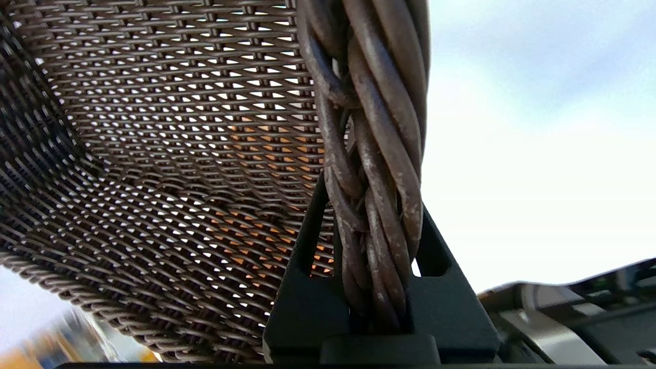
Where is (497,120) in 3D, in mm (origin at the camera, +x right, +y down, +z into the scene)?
(172, -67, 336)

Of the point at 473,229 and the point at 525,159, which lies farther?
the point at 473,229

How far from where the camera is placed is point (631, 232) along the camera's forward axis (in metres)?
0.31

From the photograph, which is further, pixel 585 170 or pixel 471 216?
pixel 471 216

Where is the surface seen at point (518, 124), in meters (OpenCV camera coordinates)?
(0.189, -0.061, 0.327)

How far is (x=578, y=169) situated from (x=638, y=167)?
41mm

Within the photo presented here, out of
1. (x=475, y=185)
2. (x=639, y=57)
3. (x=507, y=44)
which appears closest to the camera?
(x=639, y=57)

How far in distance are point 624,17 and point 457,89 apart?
0.435 ft

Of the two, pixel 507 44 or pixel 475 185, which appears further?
pixel 475 185

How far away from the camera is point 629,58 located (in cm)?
26.2

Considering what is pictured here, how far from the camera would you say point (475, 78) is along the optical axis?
331 millimetres

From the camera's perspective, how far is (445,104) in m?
0.36

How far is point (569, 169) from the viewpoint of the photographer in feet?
1.05

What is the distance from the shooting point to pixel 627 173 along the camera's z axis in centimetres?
29.4

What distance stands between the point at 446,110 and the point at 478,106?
0.03m

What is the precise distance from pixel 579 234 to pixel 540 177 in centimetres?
7.1

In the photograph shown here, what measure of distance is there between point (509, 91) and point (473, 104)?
0.115 ft

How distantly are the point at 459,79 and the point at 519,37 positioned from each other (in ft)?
0.20

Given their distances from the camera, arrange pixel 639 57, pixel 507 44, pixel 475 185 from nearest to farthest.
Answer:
pixel 639 57 → pixel 507 44 → pixel 475 185

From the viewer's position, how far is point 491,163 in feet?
1.18

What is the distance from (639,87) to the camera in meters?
0.27

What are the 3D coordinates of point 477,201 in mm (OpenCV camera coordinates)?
(174, 18, 386)

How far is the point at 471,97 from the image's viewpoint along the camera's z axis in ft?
1.12
